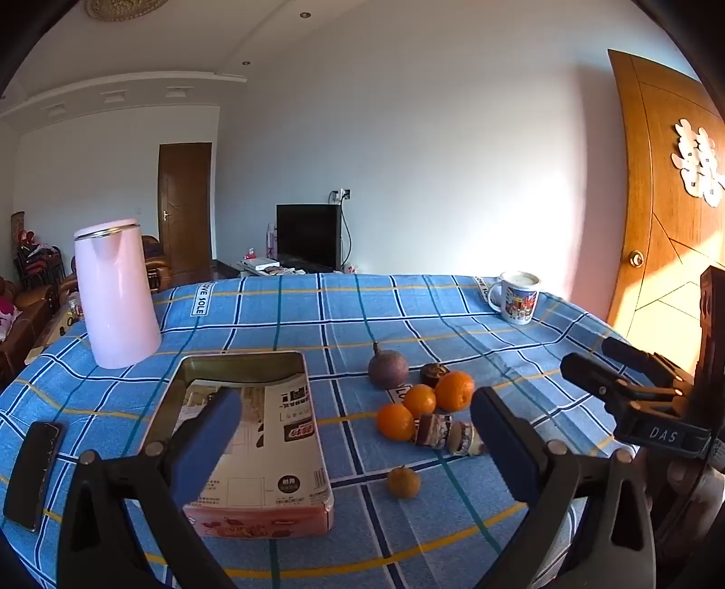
How far away from the viewer does the spot at (458, 331) sit?
Answer:
0.48 m
Tell me if the spot at (331, 95) is farther away than the spot at (215, 377).
Answer:
Yes
Q: distance between the spot at (487, 498) and the spot at (263, 118)?
Answer:
3.32 m
what is distance of the spot at (487, 498) to the camera
Answer:
0.17 m
